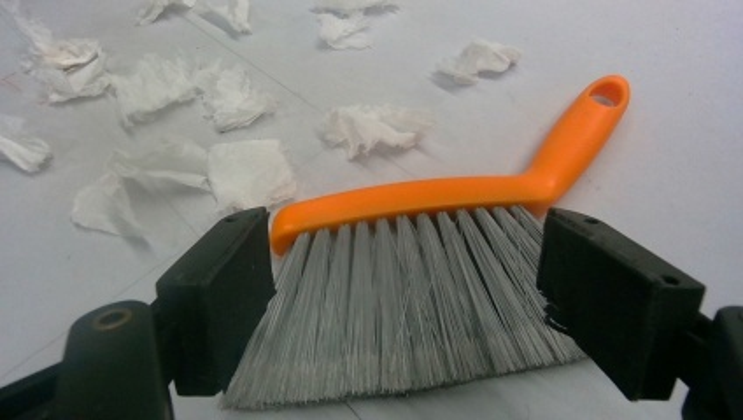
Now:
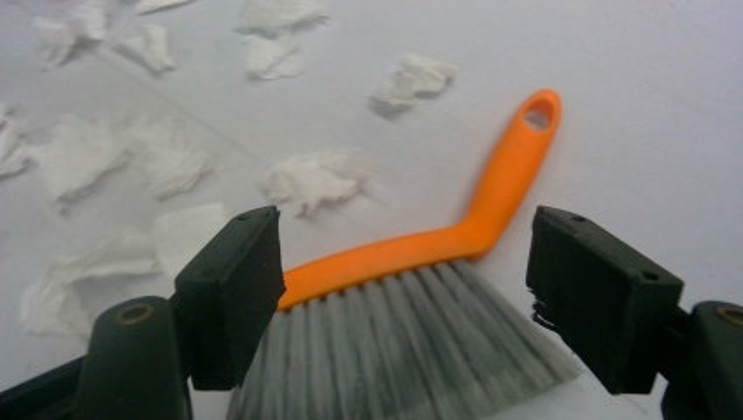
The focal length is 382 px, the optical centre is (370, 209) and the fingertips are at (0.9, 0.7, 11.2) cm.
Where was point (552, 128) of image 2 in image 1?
[621, 106]
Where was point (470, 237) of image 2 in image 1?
[532, 188]
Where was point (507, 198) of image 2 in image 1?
[573, 159]
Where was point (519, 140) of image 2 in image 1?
[586, 112]
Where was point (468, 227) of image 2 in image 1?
[530, 180]
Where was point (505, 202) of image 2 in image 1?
[571, 162]
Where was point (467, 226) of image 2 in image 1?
[529, 179]
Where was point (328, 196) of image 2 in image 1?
[385, 141]
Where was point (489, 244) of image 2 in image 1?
[552, 196]
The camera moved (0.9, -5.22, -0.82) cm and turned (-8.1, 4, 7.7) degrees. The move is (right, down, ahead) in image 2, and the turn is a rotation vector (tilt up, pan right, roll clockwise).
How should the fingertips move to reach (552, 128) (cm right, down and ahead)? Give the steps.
Match in image 1: (621, 106)
Lens distortion: small
With the camera's turn undone = (621, 106) rotated by (8.1, -4, -7.7) degrees = (577, 19)
Parallax in y = 19 - 128 = -109 px
Pixels from centre = 19 - 209 = -190 px
Depth = (focal length * move down - pixels from centre * move ahead) / parallax = (382 * (-5.22) - (-190) * (-0.82)) / (-109) = (-1994.04 - 155.8) / (-109) = -2149.84 / (-109) = 19.7 cm
Right of the camera = (x - centre x) * depth / focal length = (552 - 370) * 19.7 / 382 = 9.4 cm
Down from the camera = (y - centre y) * depth / focal length = (128 - 209) * 19.7 / 382 = -4.2 cm
Offset = (right, down, depth) - fingertips = (9.4, -4.2, 19.7) - (0.9, 0.7, 11.2) = (8.5, -4.9, 8.5) cm
Between the fingers? no
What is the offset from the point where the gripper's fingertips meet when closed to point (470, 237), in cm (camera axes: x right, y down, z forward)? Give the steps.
Match in image 1: (532, 188)
Lens distortion: small
With the camera's turn undone = (532, 188) rotated by (8.1, -4, -7.7) degrees = (497, 115)
Parallax in y = 115 - 237 = -122 px
Pixels from centre = 115 - 209 = -94 px
Depth = (focal length * move down - pixels from centre * move ahead) / parallax = (382 * (-5.22) - (-94) * (-0.82)) / (-122) = (-1994.04 - 77.08) / (-122) = -2071.12 / (-122) = 17.0 cm
Right of the camera = (x - centre x) * depth / focal length = (470 - 370) * 17.0 / 382 = 4.5 cm
Down from the camera = (y - centre y) * depth / focal length = (237 - 209) * 17.0 / 382 = 1.2 cm
Offset = (right, down, depth) - fingertips = (4.5, 1.2, 17.0) - (0.9, 0.7, 11.2) = (3.6, 0.5, 5.8) cm
Between the fingers? no
